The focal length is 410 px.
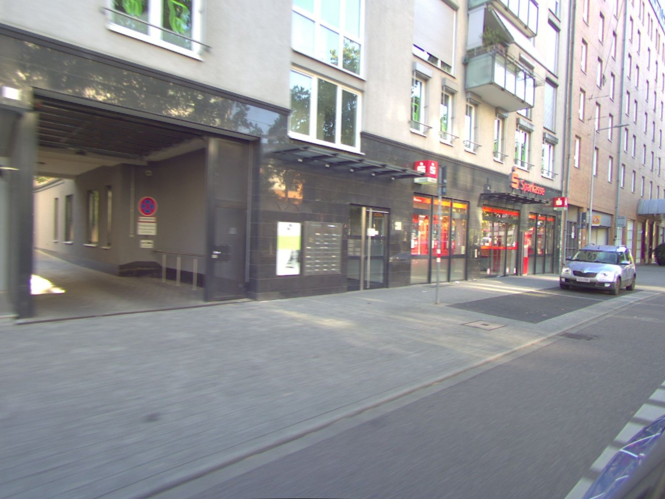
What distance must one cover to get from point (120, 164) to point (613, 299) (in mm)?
15252

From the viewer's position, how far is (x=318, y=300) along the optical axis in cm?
939

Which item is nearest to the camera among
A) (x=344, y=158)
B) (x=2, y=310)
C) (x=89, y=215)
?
(x=2, y=310)

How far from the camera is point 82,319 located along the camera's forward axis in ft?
20.9

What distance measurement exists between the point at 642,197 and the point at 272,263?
39975 millimetres

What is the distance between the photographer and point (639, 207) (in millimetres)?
36787

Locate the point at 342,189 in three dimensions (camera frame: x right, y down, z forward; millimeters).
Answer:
(252, -1535, 10957)

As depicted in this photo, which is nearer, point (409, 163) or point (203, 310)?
point (203, 310)

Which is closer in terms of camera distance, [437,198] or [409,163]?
[409,163]

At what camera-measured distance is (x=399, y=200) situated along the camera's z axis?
12.8 m

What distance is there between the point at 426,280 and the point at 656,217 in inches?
1569

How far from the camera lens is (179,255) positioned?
11384 mm

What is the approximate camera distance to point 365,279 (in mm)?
12044

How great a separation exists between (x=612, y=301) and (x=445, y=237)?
5.49 meters

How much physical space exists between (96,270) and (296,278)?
28.5ft

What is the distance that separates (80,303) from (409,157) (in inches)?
387

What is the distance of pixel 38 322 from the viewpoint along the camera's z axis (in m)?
6.06

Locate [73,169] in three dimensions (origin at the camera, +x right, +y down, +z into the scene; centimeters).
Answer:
(-1037, -307, 1579)

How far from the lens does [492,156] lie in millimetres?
17097

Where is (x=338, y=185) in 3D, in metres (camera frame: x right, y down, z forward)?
(0.14, -1.61, 10.82)

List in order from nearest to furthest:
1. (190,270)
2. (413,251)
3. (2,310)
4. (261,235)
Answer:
(2,310) < (261,235) < (190,270) < (413,251)

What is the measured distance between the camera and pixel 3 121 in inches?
246
